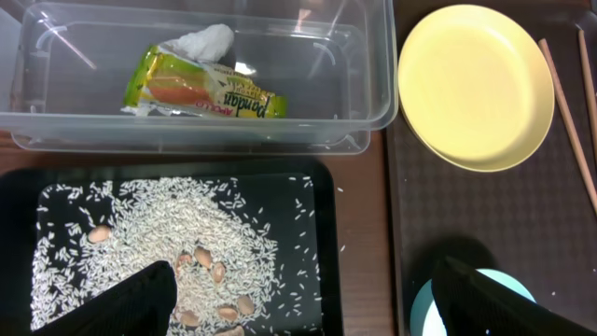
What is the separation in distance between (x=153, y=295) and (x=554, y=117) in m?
0.45

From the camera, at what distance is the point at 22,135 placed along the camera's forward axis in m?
0.26

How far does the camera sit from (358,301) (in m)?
0.30

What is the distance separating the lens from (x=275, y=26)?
1.022ft

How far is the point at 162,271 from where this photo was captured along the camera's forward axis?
0.09 m

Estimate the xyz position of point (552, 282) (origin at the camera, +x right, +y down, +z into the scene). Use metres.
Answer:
(0.276, 0.124, 0.328)

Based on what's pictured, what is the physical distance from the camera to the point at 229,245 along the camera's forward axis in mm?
284

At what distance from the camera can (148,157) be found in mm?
282

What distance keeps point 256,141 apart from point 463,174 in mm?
224

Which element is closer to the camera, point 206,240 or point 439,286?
point 439,286

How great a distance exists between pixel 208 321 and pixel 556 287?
0.37 metres

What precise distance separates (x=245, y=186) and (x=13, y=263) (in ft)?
0.66

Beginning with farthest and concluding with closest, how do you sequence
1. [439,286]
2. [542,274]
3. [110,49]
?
[542,274] > [110,49] > [439,286]

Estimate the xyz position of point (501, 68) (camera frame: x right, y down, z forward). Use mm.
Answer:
(234, -117, 350)

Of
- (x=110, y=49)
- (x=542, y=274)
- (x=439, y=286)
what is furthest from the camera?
(x=542, y=274)

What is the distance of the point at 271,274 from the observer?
28.7cm

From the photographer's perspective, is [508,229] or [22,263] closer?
[22,263]

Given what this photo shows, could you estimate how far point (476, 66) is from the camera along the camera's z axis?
346 mm

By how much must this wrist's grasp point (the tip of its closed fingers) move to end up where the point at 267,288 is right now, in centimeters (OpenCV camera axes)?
(-3.1, 7.9, 18.9)

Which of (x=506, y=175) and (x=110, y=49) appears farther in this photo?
(x=506, y=175)

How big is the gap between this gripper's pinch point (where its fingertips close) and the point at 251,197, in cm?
20.3

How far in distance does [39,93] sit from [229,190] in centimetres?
19.5

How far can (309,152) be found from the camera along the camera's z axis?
0.996 ft

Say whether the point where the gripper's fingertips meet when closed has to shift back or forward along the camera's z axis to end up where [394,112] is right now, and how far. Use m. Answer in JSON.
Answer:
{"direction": "forward", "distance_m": 0.122}

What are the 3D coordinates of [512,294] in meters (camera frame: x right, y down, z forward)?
(0.047, 0.028, 0.066)

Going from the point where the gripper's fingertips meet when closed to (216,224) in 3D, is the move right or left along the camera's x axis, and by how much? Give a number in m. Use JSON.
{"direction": "left", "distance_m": 0.078}

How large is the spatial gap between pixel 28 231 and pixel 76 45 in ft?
0.58
